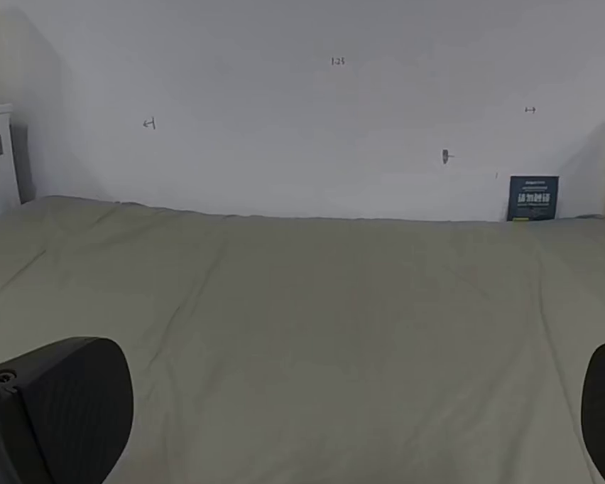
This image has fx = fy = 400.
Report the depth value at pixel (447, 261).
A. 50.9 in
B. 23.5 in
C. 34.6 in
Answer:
C. 34.6 in
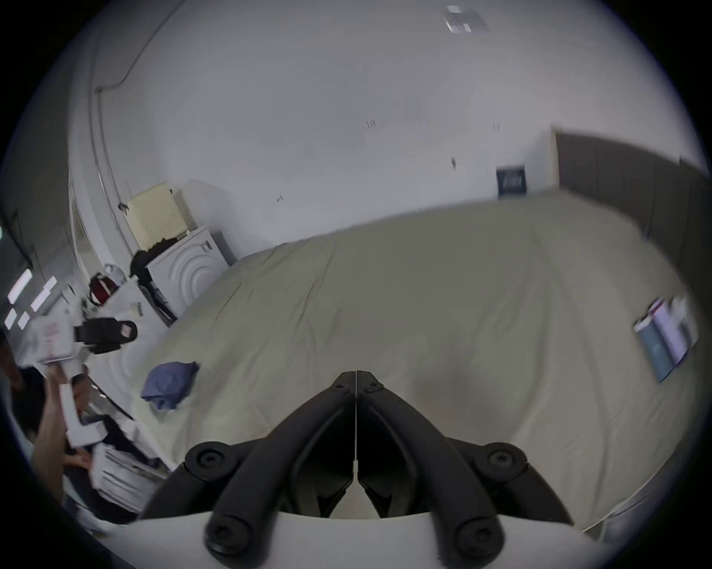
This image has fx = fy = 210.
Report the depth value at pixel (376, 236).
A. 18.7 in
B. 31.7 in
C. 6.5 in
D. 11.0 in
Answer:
B. 31.7 in
